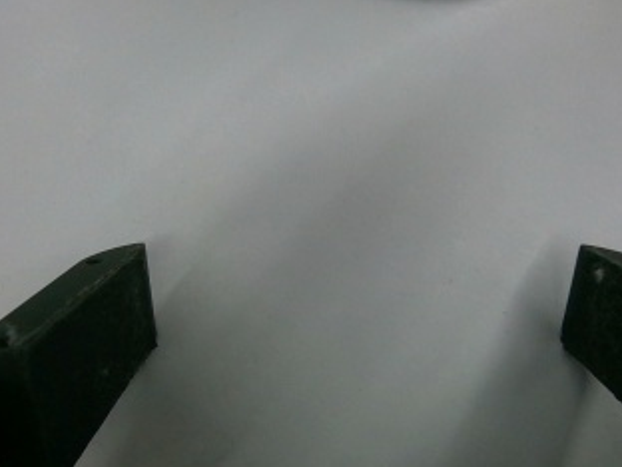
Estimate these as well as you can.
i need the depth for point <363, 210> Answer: 107 mm
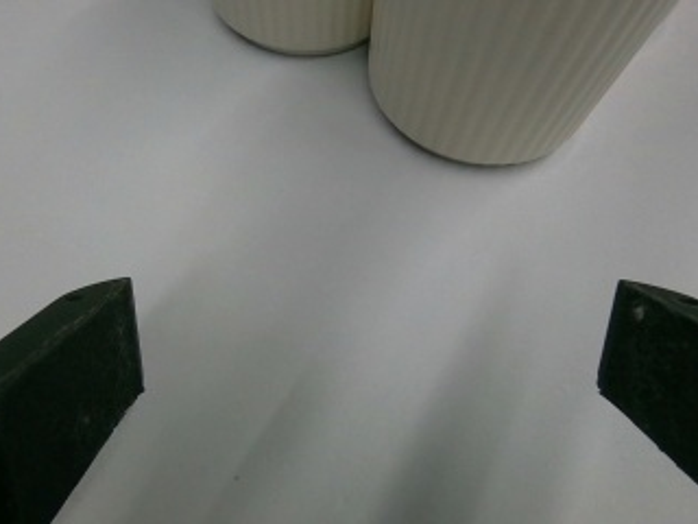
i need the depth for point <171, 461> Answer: 125 mm
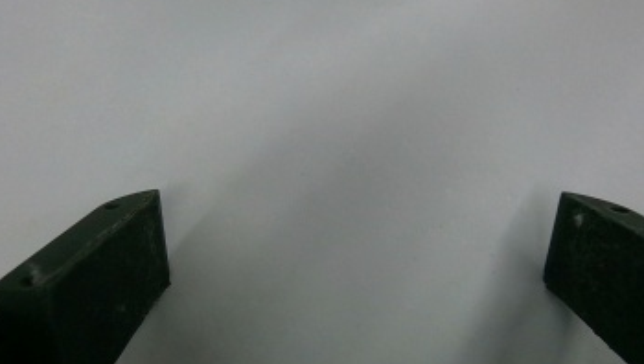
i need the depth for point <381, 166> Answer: 108 mm
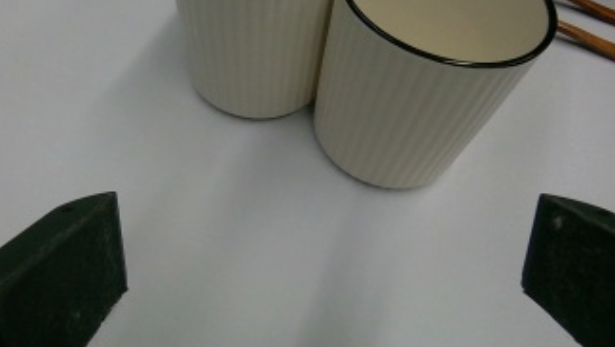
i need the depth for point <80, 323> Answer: 70 mm
